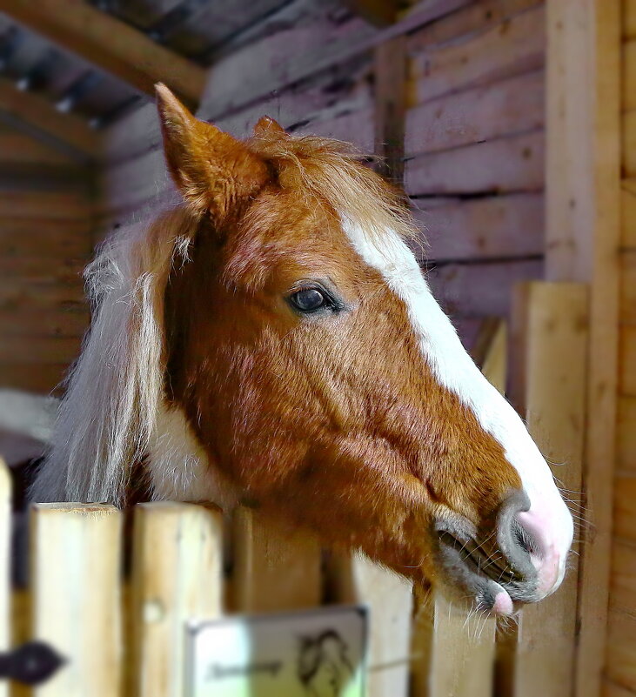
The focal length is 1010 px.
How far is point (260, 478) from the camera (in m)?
1.249
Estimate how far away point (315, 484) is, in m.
1.240
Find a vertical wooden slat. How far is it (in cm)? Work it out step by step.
Pixel: (564, 449)
Edges: (546, 696), (557, 285)
Size in pixels = sqrt((557 - 546)^2 + (696 - 285)^2) = 411 px
Real size ≈ 64.0 cm
Depth = focal length * real size / size in pixels = 1010 * 64.0 / 411 = 157.3 cm
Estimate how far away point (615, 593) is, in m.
1.479
